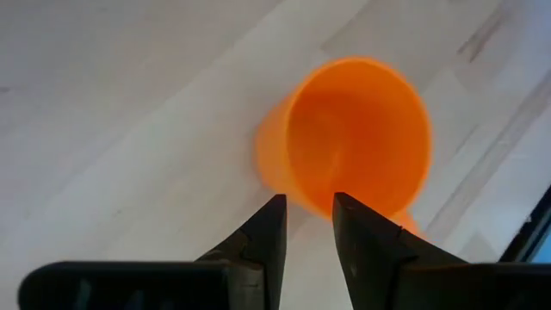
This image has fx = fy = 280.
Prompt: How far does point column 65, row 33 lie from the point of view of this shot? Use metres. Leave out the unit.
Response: 0.182

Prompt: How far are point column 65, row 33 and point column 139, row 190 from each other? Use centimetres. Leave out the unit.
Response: 11.4

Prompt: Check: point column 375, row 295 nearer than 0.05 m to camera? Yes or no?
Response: No.

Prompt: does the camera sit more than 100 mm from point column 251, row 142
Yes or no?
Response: Yes.

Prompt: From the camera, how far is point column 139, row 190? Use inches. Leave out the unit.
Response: 7.6

